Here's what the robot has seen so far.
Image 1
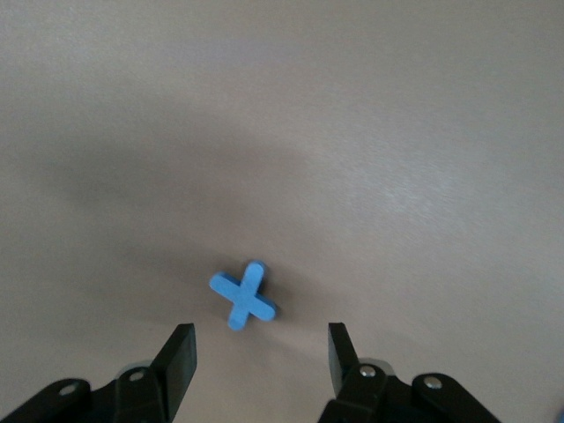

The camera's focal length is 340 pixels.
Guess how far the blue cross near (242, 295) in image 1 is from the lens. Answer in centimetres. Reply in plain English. Looking through the camera, the blue cross near (242, 295) in image 1 is about 17.6 centimetres away.
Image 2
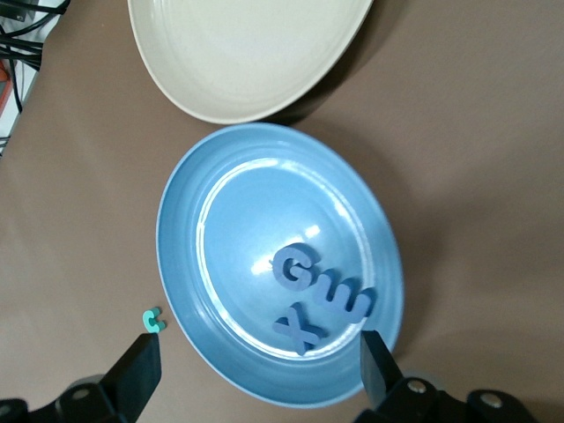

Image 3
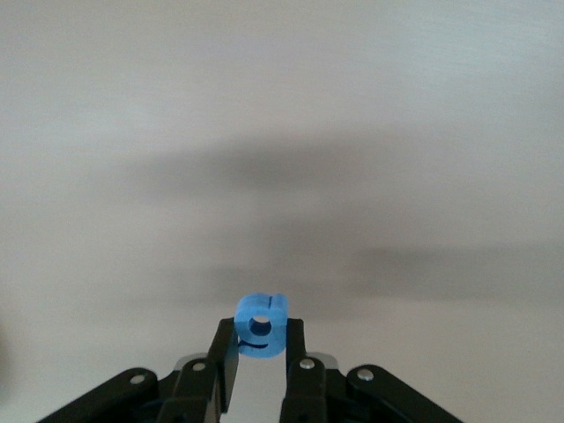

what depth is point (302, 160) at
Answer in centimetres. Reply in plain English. Measured from the camera, point (302, 160) is 19.1 centimetres away.
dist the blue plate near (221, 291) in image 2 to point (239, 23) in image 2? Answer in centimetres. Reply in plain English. The distance from the blue plate near (221, 291) in image 2 to point (239, 23) in image 2 is 20.3 centimetres.
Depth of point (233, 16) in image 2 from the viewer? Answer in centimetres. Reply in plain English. Point (233, 16) in image 2 is at a depth of 23.6 centimetres.
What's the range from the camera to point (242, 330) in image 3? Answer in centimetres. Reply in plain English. Relative to the camera, point (242, 330) in image 3 sits at a depth of 15.2 centimetres.
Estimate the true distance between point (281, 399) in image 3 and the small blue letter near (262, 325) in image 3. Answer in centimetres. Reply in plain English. Measured in 3D, the distance from point (281, 399) in image 3 to the small blue letter near (262, 325) in image 3 is 12.3 centimetres.
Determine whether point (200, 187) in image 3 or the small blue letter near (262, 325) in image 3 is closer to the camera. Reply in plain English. Checking point (200, 187) in image 3 against the small blue letter near (262, 325) in image 3, the one with less depth is the small blue letter near (262, 325) in image 3.
